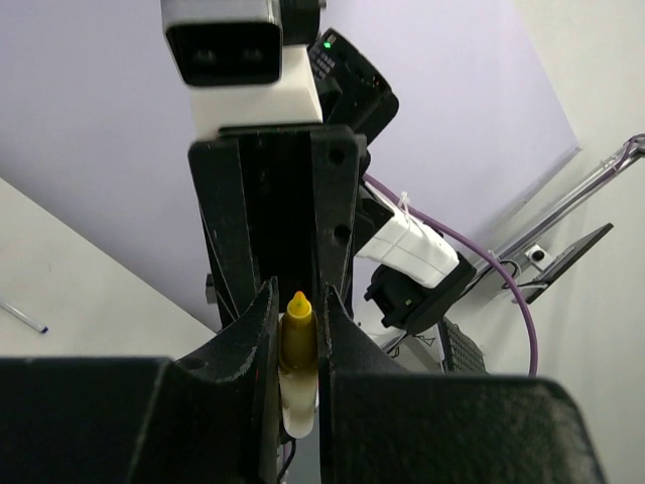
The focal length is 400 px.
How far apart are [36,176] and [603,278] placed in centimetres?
135.5

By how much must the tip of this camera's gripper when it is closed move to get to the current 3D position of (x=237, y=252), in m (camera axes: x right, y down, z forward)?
(-0.030, -0.014, 0.021)

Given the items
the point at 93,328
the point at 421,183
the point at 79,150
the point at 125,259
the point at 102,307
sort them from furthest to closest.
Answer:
the point at 421,183 > the point at 125,259 > the point at 79,150 > the point at 102,307 > the point at 93,328

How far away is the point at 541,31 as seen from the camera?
79.3 cm

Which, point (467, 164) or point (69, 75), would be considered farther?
point (467, 164)

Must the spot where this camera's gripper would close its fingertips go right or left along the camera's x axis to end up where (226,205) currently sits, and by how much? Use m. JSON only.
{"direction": "left", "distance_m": 0.034}

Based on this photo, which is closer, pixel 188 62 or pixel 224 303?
pixel 188 62

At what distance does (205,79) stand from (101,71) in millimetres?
617

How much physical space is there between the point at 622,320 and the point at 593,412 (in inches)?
14.38

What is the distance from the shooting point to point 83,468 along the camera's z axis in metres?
0.03

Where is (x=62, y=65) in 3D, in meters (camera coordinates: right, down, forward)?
(-0.417, -0.290, 0.631)

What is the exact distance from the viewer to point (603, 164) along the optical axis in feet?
2.78

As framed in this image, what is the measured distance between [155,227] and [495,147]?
719mm

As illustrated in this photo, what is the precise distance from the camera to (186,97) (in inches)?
26.73

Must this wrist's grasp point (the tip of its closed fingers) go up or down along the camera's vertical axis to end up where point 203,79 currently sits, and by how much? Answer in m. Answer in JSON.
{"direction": "up", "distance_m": 0.085}

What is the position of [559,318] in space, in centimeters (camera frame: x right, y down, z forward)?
(67.8, 20.9, 110.9)

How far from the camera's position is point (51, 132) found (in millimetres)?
667

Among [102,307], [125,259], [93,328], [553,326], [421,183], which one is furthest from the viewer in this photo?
[553,326]

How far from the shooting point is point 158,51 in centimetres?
64.5

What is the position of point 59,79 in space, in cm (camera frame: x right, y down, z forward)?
(-42.7, -27.1, 63.8)

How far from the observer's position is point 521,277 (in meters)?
0.88

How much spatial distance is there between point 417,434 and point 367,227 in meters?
0.28

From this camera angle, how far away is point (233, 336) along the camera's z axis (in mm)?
92

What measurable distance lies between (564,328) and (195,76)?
126.8 cm

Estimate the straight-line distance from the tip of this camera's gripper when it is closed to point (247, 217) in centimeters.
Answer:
5.5

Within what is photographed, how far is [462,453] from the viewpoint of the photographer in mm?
29

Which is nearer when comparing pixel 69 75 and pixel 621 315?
pixel 69 75
